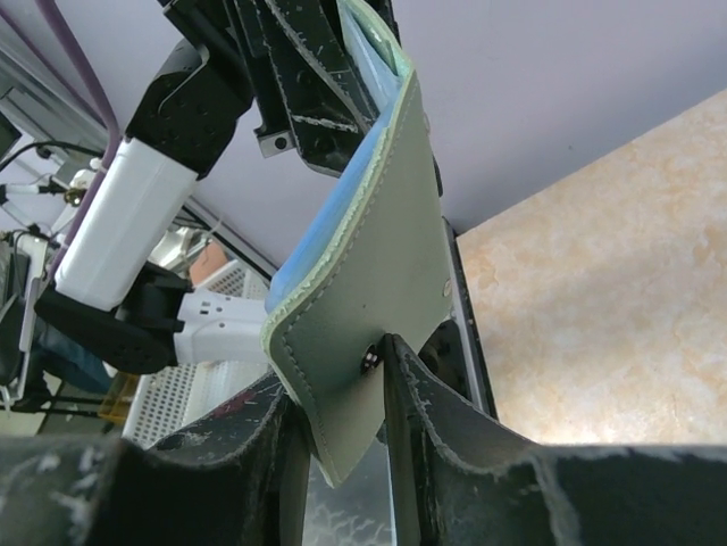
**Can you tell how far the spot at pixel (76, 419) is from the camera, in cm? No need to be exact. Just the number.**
329

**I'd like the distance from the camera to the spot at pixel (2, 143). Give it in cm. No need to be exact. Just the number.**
54

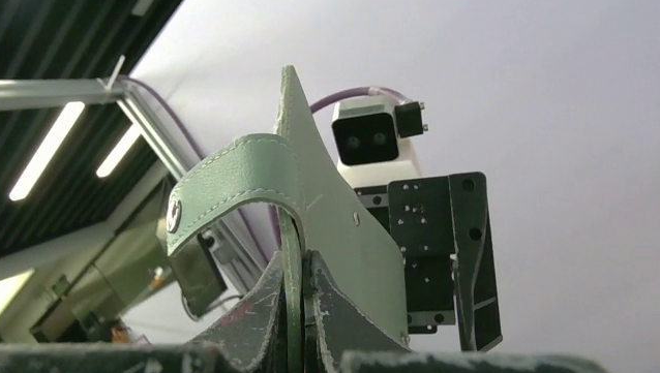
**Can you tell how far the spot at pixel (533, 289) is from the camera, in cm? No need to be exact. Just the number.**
66

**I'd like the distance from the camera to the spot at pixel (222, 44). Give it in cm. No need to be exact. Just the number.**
77

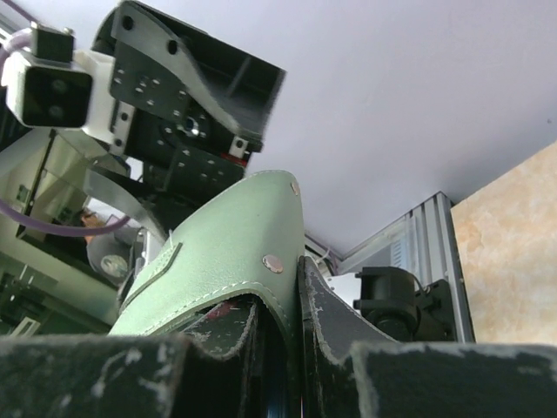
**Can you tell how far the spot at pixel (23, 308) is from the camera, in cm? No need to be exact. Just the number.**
478

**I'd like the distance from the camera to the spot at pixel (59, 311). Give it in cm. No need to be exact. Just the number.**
483

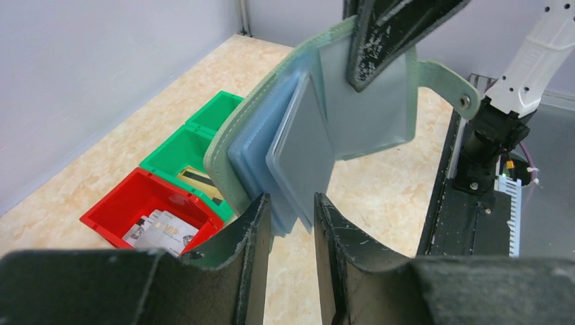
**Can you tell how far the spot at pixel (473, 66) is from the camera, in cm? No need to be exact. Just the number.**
77

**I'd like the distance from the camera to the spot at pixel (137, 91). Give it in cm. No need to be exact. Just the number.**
74

